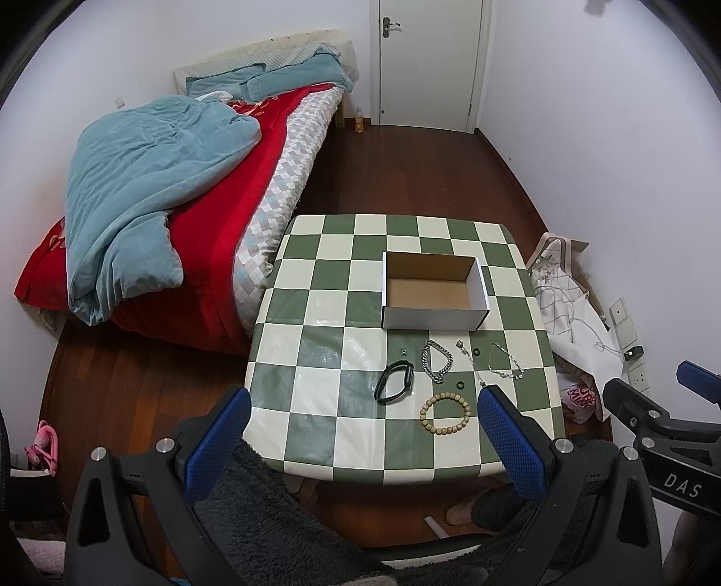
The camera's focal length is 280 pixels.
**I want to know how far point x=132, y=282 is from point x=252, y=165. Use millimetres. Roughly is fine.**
approx. 527 millimeters

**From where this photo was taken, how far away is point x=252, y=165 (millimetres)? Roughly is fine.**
approx. 759 millimeters

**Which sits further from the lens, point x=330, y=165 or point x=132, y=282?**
point x=330, y=165

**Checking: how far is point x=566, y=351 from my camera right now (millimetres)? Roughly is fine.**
approx. 682 millimeters

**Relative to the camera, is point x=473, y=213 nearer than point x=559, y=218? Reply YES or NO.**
NO

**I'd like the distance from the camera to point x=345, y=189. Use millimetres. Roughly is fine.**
approx. 1478 millimeters

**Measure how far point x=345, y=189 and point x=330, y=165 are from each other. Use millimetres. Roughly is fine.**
approx. 337 millimeters

